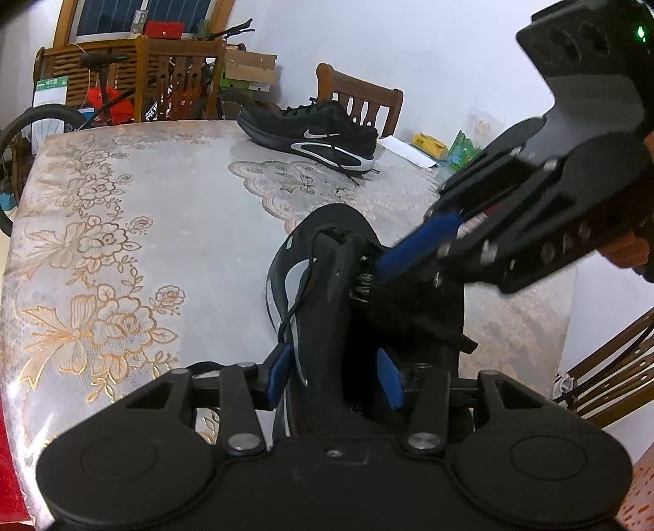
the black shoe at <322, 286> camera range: 154 mm
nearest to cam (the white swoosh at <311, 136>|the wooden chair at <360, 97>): the white swoosh
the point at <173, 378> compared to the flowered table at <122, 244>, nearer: the point at <173, 378>
